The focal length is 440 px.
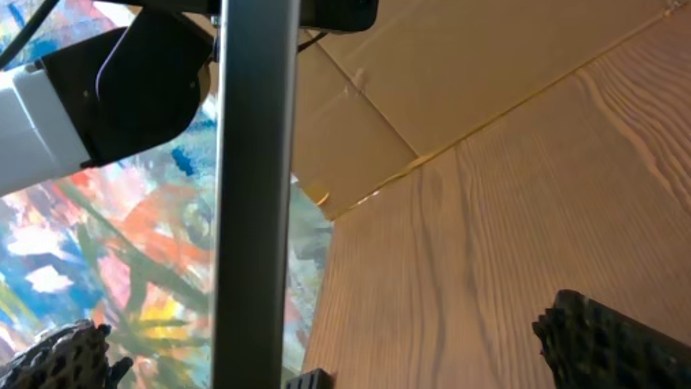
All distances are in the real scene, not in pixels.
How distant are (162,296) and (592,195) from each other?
3.250 ft

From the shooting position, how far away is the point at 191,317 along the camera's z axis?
1127 millimetres

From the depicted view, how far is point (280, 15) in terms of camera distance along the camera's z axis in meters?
0.05

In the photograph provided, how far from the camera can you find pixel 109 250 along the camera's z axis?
1.03 m

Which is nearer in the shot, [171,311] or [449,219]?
[449,219]

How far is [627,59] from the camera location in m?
0.57

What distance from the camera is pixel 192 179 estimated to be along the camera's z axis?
874mm

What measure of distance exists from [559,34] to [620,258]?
1.181ft

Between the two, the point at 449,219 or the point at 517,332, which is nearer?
the point at 517,332

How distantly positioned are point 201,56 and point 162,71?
1.9cm

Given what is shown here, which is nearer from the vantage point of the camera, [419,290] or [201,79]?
[201,79]

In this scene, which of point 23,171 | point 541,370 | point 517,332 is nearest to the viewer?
point 23,171

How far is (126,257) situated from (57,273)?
0.813 feet

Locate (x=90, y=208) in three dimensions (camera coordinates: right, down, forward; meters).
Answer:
(-0.580, 0.032, 0.960)

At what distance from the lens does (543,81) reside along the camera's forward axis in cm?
65.6

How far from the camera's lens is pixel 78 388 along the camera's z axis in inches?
3.09

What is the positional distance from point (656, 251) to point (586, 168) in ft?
0.45

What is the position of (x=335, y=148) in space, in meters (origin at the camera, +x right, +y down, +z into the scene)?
(-0.018, -0.081, 0.774)

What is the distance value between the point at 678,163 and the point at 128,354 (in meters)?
1.37

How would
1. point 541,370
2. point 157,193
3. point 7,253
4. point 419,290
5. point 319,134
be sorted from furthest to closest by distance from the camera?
point 7,253 → point 157,193 → point 319,134 → point 419,290 → point 541,370

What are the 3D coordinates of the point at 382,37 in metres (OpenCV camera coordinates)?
(0.053, -0.232, 0.654)

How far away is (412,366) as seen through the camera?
1.513 ft

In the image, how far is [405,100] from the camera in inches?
27.77
